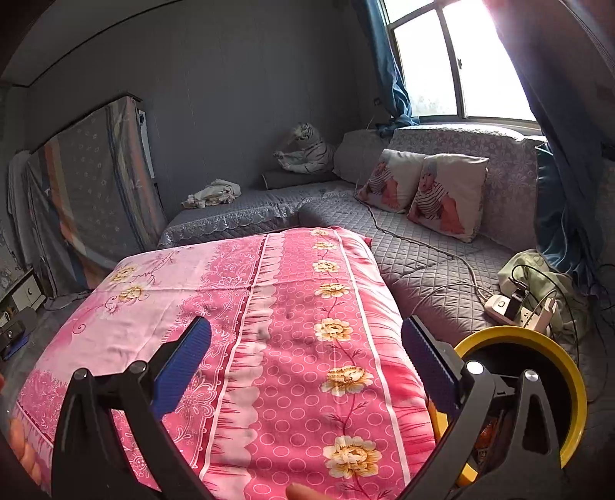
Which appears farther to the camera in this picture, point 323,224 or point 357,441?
point 323,224

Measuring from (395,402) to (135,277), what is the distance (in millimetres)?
629

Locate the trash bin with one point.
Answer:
(538,339)

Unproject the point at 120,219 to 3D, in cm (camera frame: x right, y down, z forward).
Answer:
(-161.7, -26.6, 156.1)

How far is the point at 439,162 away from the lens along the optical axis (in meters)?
0.923

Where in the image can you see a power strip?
[519,308]

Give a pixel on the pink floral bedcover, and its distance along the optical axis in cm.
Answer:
(269, 327), 32.5 cm

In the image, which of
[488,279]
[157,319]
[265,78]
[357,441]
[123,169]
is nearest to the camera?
[357,441]

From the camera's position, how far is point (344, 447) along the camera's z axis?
0.508 feet

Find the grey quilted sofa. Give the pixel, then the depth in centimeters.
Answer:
(434, 265), 66.2 centimeters

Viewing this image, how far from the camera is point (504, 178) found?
706 millimetres

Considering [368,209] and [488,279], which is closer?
[488,279]

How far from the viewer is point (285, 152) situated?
2090mm

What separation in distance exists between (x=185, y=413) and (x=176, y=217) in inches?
66.74

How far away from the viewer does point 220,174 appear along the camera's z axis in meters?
2.153

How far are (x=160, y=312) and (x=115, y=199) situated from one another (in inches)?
72.57

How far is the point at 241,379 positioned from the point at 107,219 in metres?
2.145

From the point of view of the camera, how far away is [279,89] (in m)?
2.008

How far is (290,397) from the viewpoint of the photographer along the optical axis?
21.5 centimetres

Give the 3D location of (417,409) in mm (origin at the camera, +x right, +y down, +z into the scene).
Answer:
(115, 166, 186)

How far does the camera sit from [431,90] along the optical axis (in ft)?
4.641
